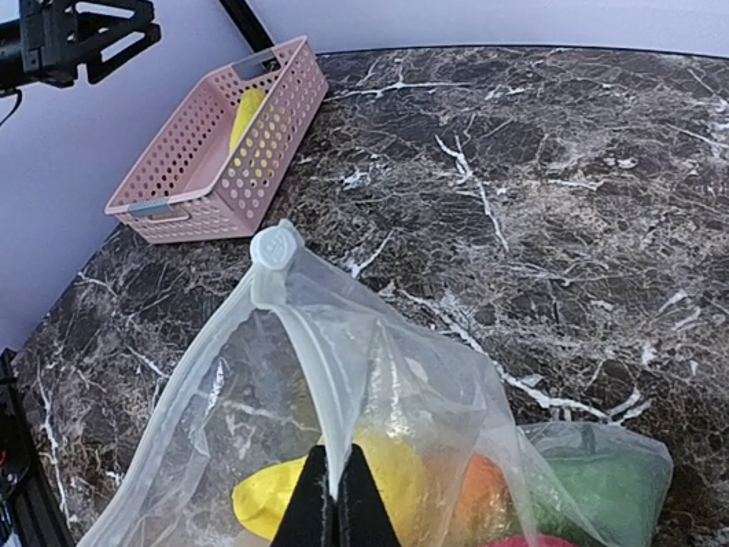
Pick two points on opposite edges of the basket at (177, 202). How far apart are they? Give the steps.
Actual span: about 31.6 cm
Edge pixels: (163, 243), (306, 39)
Span in pixels = sqrt((306 - 163)^2 + (243 - 39)^2) = 249 px
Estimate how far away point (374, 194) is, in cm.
44.9
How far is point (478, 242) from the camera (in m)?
0.353
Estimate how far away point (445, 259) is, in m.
0.357
